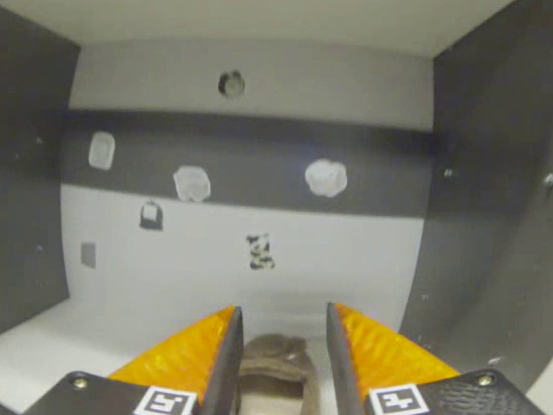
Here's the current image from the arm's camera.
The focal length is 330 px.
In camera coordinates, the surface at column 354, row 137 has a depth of 0.363 m.
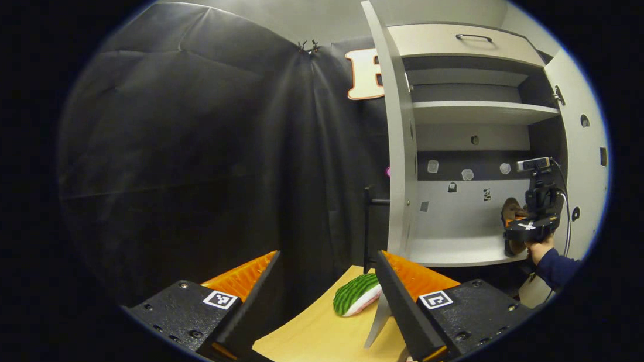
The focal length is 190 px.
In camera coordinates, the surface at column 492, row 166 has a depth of 0.442 m.
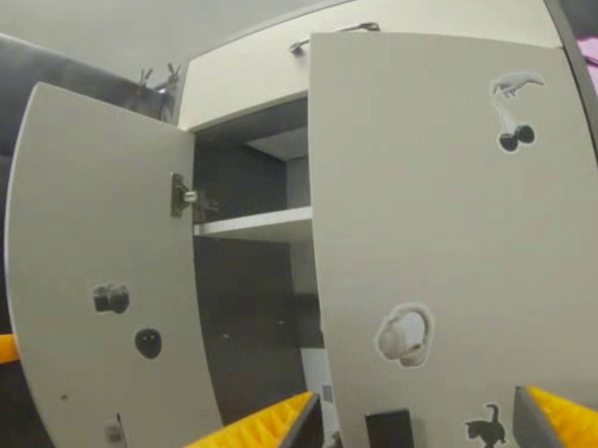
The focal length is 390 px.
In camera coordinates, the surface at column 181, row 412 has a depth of 0.406 m.
